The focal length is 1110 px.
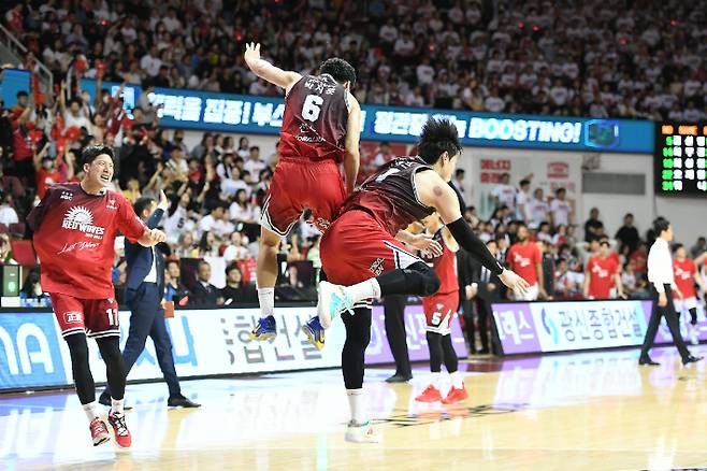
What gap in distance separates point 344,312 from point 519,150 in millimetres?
22577

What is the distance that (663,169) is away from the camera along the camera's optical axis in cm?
2812

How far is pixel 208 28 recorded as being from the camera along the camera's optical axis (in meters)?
25.7

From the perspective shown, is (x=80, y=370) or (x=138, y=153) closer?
(x=80, y=370)

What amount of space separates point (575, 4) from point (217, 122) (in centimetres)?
1359

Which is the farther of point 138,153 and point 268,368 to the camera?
point 138,153

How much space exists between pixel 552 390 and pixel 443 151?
210 inches

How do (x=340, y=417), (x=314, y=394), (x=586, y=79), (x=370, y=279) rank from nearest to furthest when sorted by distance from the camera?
(x=370, y=279) → (x=340, y=417) → (x=314, y=394) → (x=586, y=79)

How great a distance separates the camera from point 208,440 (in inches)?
351

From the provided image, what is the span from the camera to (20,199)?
60.4 ft

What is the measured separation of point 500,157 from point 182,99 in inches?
381

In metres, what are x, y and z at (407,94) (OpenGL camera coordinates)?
(1.38, 3.60, -28.19)

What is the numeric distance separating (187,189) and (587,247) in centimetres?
1161

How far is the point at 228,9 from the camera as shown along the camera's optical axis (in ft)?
90.0

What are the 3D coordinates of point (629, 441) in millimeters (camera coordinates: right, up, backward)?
(2164, -1616, -8695)

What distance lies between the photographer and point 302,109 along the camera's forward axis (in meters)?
8.31

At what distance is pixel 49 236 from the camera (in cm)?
828

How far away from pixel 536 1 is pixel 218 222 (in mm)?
16275

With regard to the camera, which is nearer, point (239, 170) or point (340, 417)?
point (340, 417)

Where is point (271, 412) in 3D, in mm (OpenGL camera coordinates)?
(-818, -1760, -11023)

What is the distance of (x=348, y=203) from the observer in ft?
27.1

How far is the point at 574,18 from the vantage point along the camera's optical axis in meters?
32.6

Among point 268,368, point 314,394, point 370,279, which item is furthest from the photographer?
point 268,368
